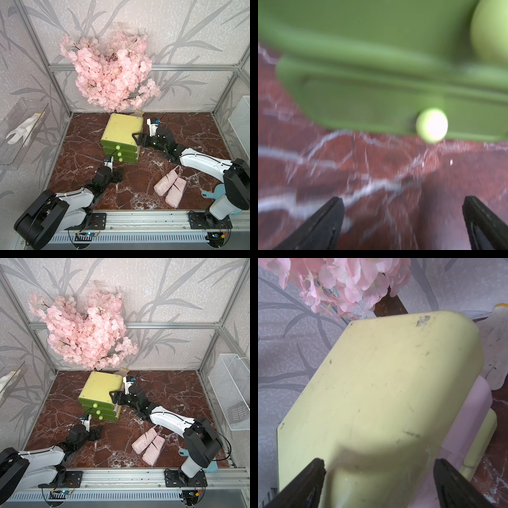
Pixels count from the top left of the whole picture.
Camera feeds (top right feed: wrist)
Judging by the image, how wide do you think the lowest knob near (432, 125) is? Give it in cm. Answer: about 2.3 centimetres
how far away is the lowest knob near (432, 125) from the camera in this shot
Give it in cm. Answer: about 9.3 centimetres
